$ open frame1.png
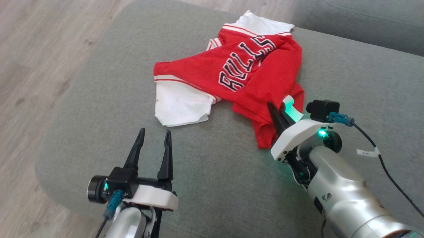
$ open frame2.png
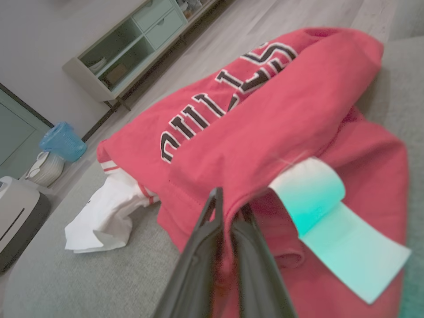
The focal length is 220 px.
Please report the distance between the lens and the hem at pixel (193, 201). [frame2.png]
12.3 cm.
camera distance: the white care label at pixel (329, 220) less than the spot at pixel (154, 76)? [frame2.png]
Yes.
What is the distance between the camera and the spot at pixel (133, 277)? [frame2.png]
16.3 cm.
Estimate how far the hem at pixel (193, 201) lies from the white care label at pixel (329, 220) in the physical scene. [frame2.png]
7.0 cm.
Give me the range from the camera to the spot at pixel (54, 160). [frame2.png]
172.3 cm.
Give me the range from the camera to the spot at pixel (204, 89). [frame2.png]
22.1 cm.
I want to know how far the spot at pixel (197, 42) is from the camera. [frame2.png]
209.7 cm.
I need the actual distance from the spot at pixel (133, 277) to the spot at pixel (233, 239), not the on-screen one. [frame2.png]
12.8 cm.
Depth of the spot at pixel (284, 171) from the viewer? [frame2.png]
9.3 cm.
